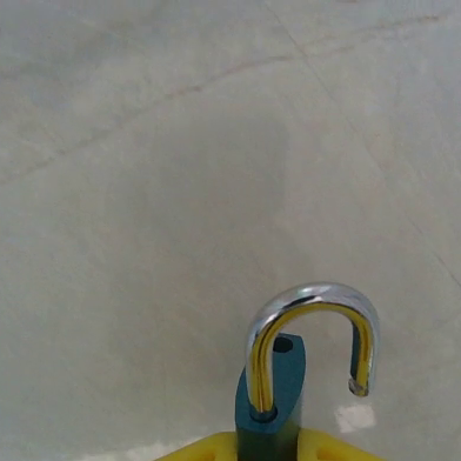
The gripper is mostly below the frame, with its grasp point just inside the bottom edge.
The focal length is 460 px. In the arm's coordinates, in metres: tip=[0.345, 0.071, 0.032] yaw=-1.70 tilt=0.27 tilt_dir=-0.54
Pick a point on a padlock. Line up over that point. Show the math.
Padlock: at (272, 414)
Spot straight below the gripper: (266, 458)
Gap right in the picture ≈ 0.000 m
Gap up in the picture ≈ 0.015 m
Picture right, in the arm's axes = (cos(yaw), sin(yaw)) = (cos(-1.70), sin(-1.70)) = (-0.129, -0.992)
Picture up, in the arm's axes = (-sin(yaw), cos(yaw)) = (0.992, -0.129)
Move = gap right × picture right + gap up × picture up = 0.000 × (-0.129, -0.992) + 0.015 × (0.992, -0.129) = (0.015, -0.002) m
Goal = tip + move = (0.345, 0.071) + (0.015, -0.002) = (0.360, 0.069) m
Length of the move = √(0.015² + (-0.002)²) = 0.015 m
Lined up before moving (within 0.02 m)? 0.015 < 0.02, so yes
